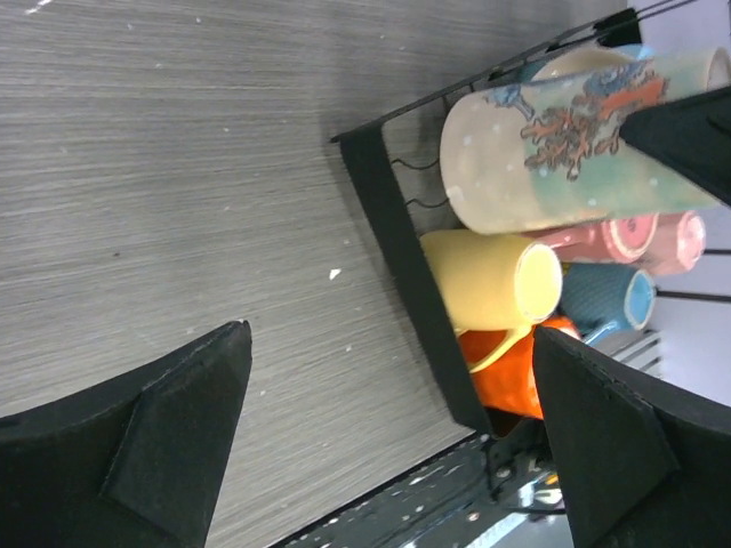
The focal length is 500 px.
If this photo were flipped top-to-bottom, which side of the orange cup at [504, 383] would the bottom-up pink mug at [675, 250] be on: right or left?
right
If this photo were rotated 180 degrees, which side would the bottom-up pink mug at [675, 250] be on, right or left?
left
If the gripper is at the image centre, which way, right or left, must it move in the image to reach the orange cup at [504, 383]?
right
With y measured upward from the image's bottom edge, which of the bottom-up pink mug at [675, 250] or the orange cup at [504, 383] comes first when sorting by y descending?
the bottom-up pink mug
